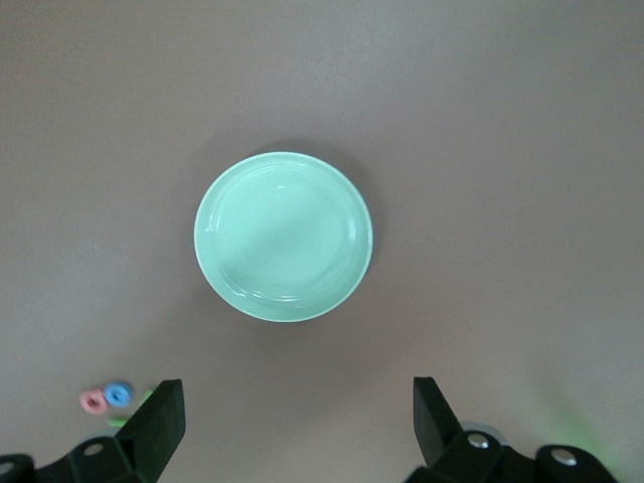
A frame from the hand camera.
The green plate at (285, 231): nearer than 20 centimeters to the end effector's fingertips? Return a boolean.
false
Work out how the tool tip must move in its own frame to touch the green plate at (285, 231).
left by 3.2 centimeters, up by 3.9 centimeters and forward by 29.7 centimeters
